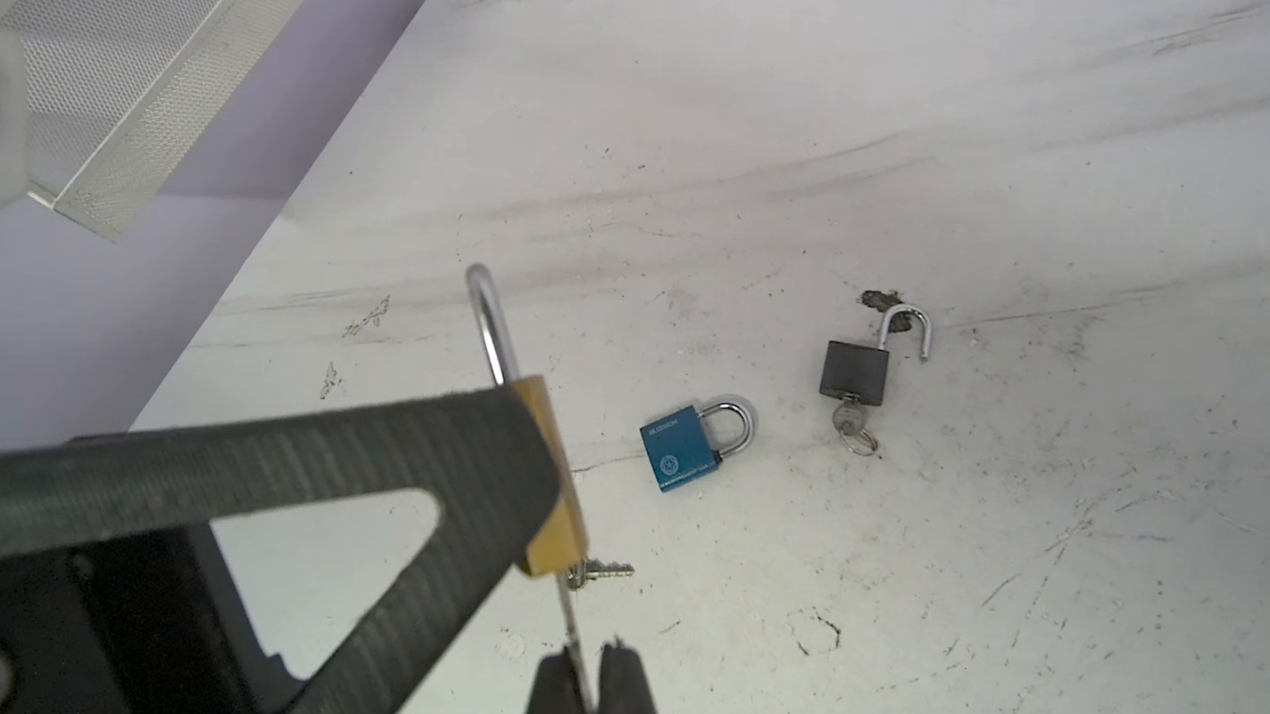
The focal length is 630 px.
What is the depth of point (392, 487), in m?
0.077
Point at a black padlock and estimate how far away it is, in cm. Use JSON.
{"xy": [854, 377], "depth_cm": 34.5}
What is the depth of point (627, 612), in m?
0.345
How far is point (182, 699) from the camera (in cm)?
9.4
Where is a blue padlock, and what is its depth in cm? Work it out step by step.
Position in the image: (679, 448)
Edges: (650, 460), (752, 416)
Span in the image = √((752 - 650)² + (460 - 416)²) = 111 px
Actual span ≈ 6.4 cm
Depth = focal length · actual span / span in the image = 630 · 6.4 / 111 = 36.3 cm
